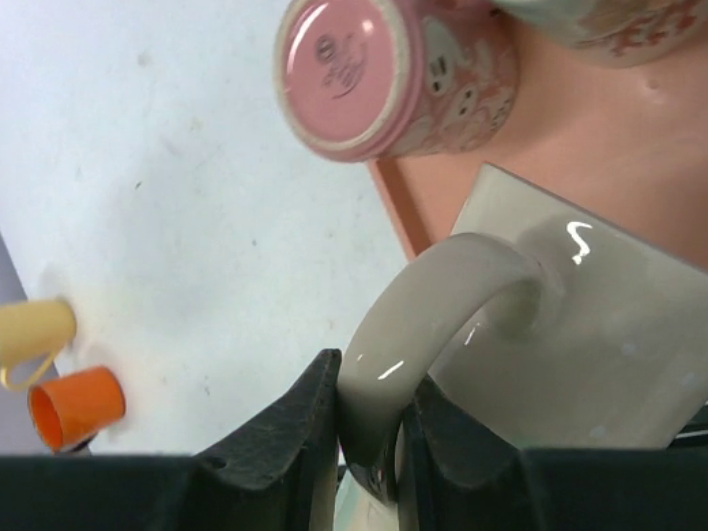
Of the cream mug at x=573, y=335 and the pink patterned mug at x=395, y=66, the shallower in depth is the cream mug.
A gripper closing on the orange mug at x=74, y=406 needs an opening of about 115 mm.
